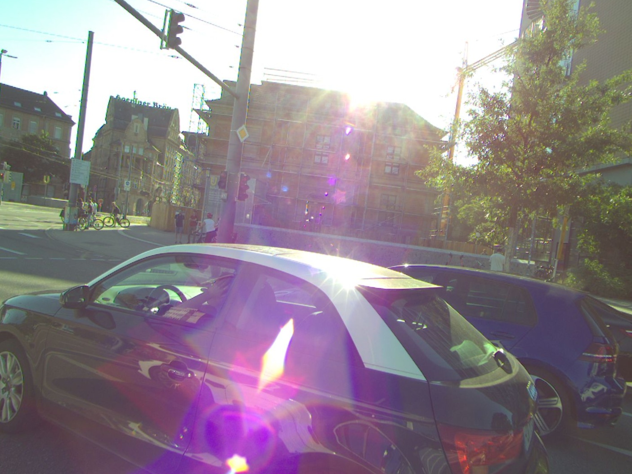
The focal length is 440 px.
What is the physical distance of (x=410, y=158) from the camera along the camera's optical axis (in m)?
38.1

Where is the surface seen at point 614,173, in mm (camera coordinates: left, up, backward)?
(-18600, 3775, -27900)

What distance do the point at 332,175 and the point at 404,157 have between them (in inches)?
246

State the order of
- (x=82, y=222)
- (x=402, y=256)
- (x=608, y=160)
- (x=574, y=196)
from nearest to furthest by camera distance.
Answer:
1. (x=574, y=196)
2. (x=608, y=160)
3. (x=402, y=256)
4. (x=82, y=222)

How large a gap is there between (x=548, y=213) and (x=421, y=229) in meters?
29.3

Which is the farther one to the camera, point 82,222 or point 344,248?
point 82,222

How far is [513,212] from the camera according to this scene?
973cm

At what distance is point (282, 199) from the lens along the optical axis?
3744 centimetres

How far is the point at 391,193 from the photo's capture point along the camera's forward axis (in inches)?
1506

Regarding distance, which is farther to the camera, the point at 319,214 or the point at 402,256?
the point at 319,214

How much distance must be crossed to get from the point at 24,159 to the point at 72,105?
59067 millimetres

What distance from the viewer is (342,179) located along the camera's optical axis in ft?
119

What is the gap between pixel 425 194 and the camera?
3822 cm

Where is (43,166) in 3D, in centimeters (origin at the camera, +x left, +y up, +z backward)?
(4682, 1162, -7590)

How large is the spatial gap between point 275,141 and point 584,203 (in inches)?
1247

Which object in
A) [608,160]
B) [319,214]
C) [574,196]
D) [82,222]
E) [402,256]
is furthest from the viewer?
[319,214]

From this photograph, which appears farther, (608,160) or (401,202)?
(401,202)

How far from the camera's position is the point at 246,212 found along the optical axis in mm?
29098

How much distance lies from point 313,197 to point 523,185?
3433 centimetres

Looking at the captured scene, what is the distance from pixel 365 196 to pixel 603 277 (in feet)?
63.0

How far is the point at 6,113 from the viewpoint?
3059 inches

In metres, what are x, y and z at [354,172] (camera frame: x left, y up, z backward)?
(-3.27, 5.24, -37.37)

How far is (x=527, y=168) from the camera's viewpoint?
29.1 ft
